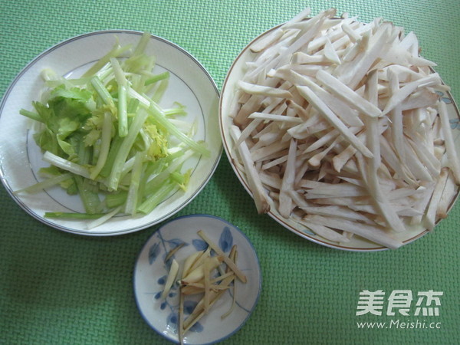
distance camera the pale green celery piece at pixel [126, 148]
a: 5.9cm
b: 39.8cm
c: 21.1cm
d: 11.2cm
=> b
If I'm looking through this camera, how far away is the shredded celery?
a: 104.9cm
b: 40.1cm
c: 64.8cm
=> b
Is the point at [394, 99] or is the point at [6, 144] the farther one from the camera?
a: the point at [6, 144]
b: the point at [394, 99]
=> a
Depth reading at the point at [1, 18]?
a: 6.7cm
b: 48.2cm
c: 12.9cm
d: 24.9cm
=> b
